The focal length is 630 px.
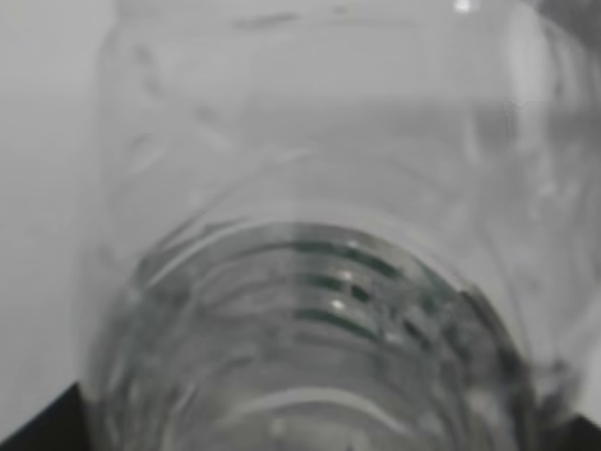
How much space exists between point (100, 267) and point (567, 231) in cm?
20.1

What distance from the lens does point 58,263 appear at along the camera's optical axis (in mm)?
223

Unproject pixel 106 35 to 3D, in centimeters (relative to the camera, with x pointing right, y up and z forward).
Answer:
(-12.8, 12.6, 40.6)

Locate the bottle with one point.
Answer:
(351, 272)

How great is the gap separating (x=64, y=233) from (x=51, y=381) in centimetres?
7.2

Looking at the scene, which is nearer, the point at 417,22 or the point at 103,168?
the point at 103,168

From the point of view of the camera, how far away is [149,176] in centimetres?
27.9

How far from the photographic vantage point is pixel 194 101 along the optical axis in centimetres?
34.4

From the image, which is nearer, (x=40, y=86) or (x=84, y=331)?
(x=84, y=331)

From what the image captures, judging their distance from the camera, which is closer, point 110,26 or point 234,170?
point 234,170

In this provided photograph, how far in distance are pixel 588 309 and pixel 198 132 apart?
0.194 m

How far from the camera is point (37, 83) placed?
0.337 m

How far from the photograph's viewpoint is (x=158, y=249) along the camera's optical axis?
23.9 centimetres

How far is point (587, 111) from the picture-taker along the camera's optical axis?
15.46 inches

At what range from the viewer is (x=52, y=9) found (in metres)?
0.435

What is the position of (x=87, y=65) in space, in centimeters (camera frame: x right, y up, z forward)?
(-12.6, 9.4, 36.3)

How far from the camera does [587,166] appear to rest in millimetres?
337

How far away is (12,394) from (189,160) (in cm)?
14.3
